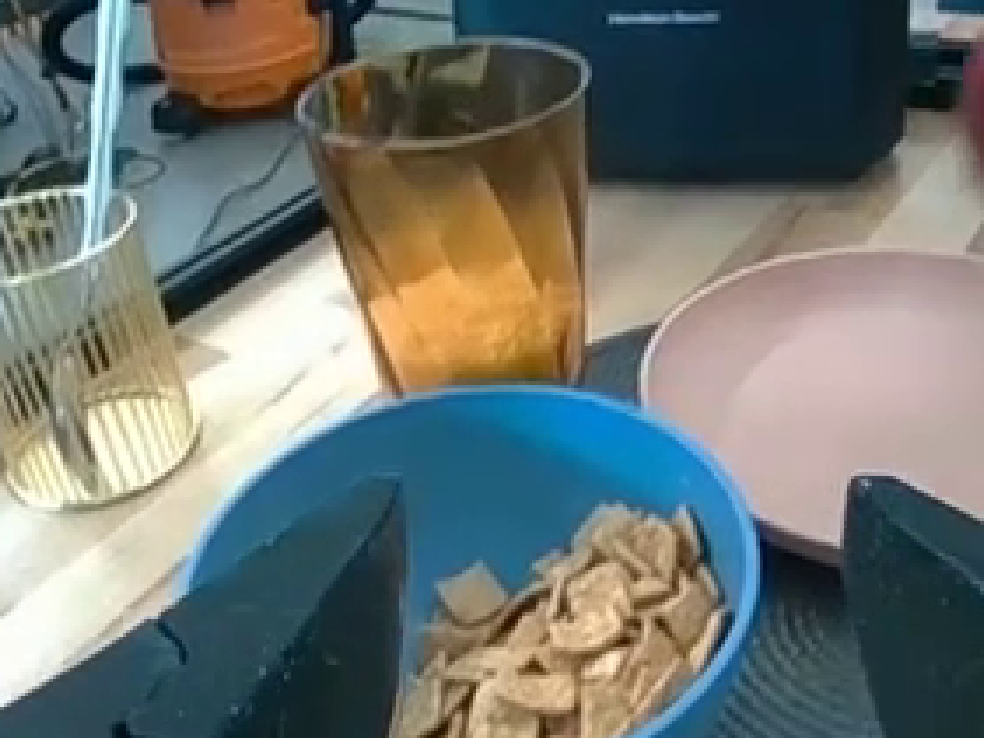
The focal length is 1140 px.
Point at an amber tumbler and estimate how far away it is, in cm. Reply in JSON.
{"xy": [495, 211], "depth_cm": 33.1}
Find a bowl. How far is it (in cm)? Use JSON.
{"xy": [509, 456], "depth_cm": 36.2}
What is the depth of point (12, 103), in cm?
346.4
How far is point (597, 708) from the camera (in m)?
0.28
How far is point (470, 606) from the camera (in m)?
0.35
